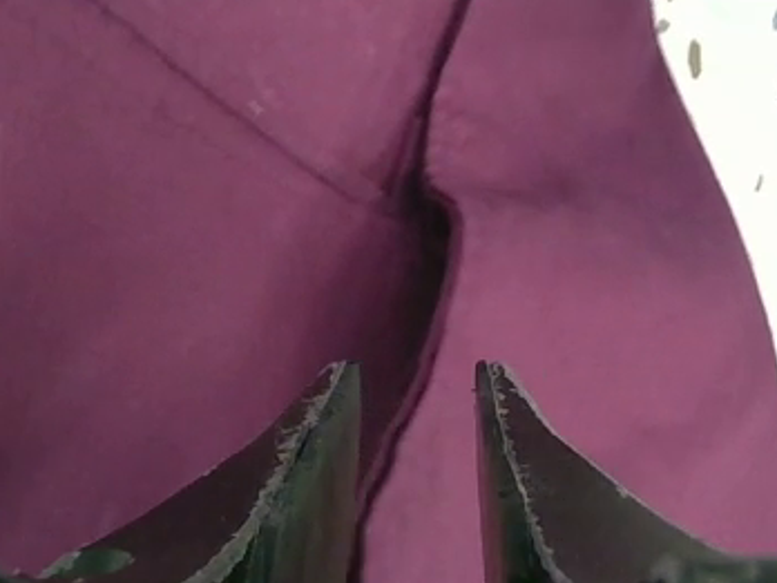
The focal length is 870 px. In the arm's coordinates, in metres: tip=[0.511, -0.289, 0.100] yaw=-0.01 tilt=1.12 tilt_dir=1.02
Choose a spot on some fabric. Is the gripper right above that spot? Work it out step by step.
Fabric: at (197, 48)
Where the gripper would land: (178, 342)
Gap right in the image ~ 0.002 m
Gap up in the image ~ 0.069 m
Image right, in the arm's axes = (cos(yaw), sin(yaw)) = (cos(-0.01), sin(-0.01)) = (1.000, -0.010)
Image up, in the arm's axes = (-sin(yaw), cos(yaw)) = (0.010, 1.000)
Move = gap right * image right + gap up * image up = 0.002 * (1.000, -0.010) + 0.069 * (0.010, 1.000) = (0.003, 0.069) m
Target = tip + move = (0.511, -0.289) + (0.003, 0.069) = (0.514, -0.220) m
Length of the move = sqrt(0.003**2 + 0.069**2) = 0.069 m
Lined up (within 0.02 m)? 0.069 >= 0.02, so no
